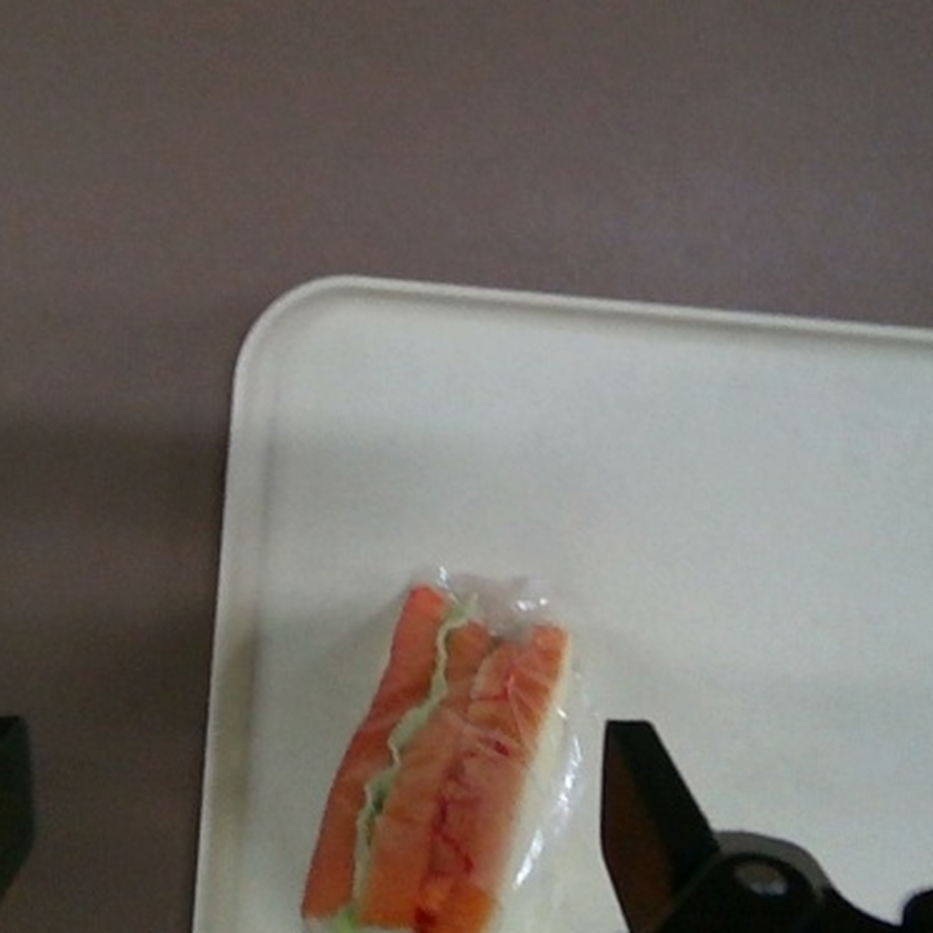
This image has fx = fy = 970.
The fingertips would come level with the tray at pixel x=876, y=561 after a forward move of 13.1 cm.
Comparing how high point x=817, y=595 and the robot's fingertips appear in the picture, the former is higher.
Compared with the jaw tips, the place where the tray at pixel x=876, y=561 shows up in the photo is higher.
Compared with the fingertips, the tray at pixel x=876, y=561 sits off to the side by 16.0 cm right.
